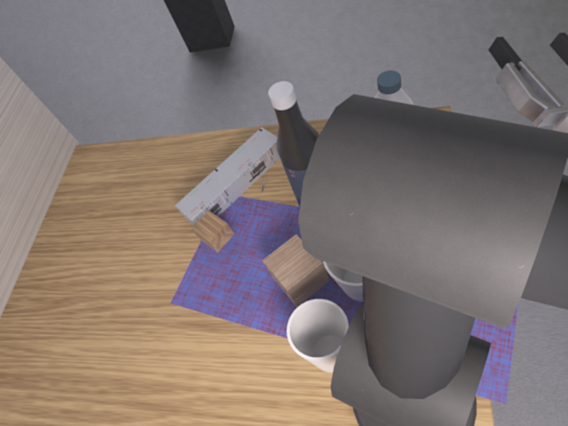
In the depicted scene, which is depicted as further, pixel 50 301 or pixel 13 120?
pixel 13 120

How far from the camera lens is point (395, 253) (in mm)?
219

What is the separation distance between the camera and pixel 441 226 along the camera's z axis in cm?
20.4

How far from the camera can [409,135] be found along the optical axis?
220 mm

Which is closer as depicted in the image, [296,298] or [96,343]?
[296,298]

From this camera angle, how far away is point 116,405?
61.7cm

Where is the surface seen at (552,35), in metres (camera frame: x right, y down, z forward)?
(1.011, -0.671, 1.712)

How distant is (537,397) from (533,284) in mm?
1052

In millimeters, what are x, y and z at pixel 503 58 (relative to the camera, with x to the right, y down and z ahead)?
(216, -152, 448)

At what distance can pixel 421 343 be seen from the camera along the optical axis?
296 millimetres

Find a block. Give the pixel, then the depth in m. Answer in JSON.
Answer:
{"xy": [296, 270], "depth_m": 0.593}

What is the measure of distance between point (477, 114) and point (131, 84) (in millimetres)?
1574

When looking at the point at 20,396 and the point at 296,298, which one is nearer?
the point at 296,298

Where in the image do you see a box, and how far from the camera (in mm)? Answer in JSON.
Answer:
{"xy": [231, 177], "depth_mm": 736}

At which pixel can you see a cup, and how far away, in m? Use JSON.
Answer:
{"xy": [317, 332], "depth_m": 0.580}

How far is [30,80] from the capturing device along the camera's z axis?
246.0 cm

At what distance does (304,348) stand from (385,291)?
308 mm

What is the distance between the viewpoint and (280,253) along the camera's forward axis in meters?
0.614

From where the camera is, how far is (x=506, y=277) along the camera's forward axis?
19.6 centimetres

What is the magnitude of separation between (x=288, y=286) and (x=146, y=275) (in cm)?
26.4
